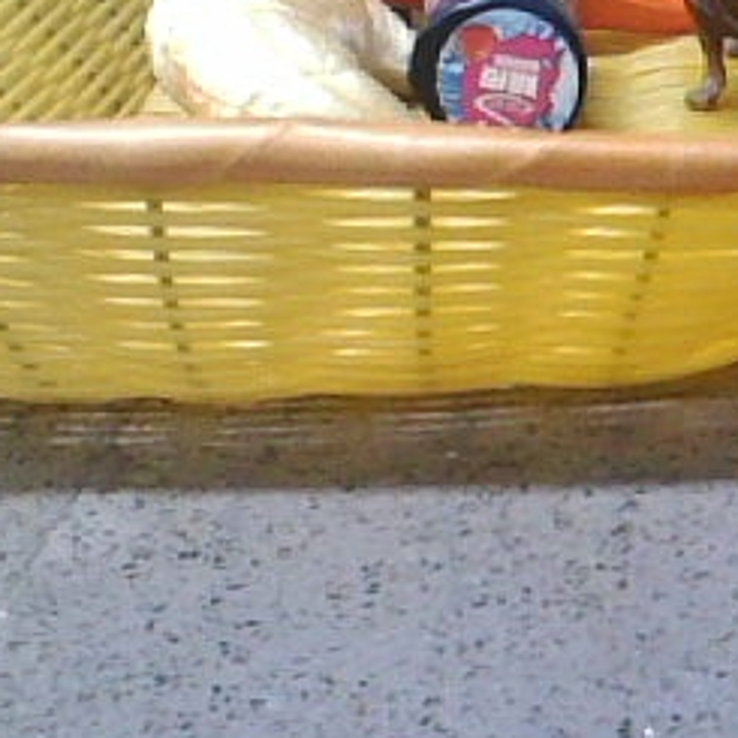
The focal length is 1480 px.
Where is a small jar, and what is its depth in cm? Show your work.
Location: (498, 52)
Edge pixels: (422, 24), (575, 32)
Apparent span = sqrt((575 - 422)^2 + (32 - 24)^2) = 153 px
Real span ≈ 4.2 cm
Distance from the camera = focal length * real span / apparent span = 1480 * 4.2 / 153 = 40.6 cm
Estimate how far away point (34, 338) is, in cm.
28.1
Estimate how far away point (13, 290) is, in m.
0.270
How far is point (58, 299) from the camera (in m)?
0.272
